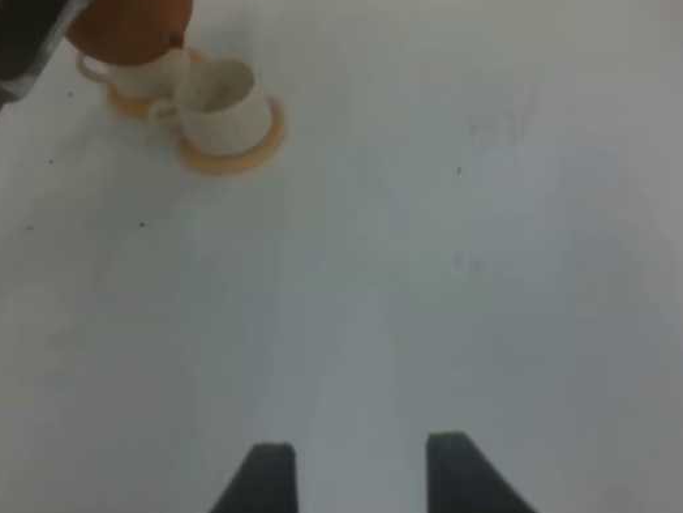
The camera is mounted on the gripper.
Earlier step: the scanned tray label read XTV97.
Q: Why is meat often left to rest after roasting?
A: Resting lets the juices settle back through the meat so that less runs out when it is cut.
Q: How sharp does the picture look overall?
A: Slightly blurry and soft
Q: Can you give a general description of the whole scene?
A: A pale, mostly empty surface fills the view, with two light-coloured cups on orange-tan round bases near the upper left. A brown rounded object and a dark object are partly visible in that same corner. Two dark gripper tips poke in from the bottom edge.
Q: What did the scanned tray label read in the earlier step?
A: The tray label read XTV97.
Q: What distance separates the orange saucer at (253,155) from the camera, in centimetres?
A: 46.1cm or so.
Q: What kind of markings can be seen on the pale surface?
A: It has a few small dark specks scattered across it.
